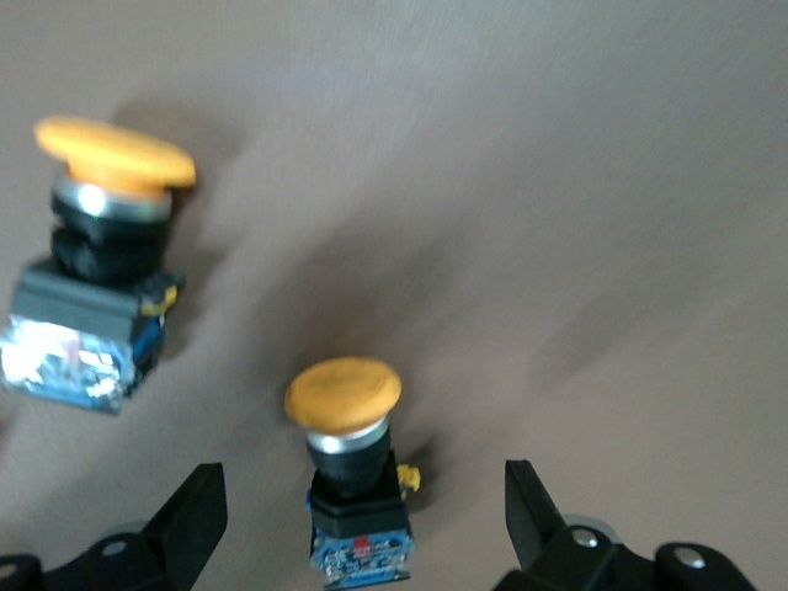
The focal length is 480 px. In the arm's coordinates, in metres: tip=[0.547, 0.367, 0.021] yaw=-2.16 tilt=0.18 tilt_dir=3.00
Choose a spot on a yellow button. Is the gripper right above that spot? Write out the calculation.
Yellow button: pixel (347, 462)
Going straight down, the gripper lands at: (365, 470)
Error right in the image ≈ -0.006 m
Error up in the image ≈ 0.007 m
Image right, in the arm's axes = (cos(yaw), sin(yaw)) = (cos(-2.16), sin(-2.16)) = (-0.556, -0.831)
Image up, in the arm's axes = (-sin(yaw), cos(yaw)) = (0.831, -0.556)
Move = error right × image right + error up × image up = -0.006 × (-0.556, -0.831) + 0.007 × (0.831, -0.556) = (0.009, 0.001) m
Goal = tip + move = (0.547, 0.367) + (0.009, 0.001) = (0.556, 0.368) m
Length of the move = √(0.009² + 0.001²) = 0.009 m
Lined up (within 0.02 m)? 0.009 < 0.02, so yes
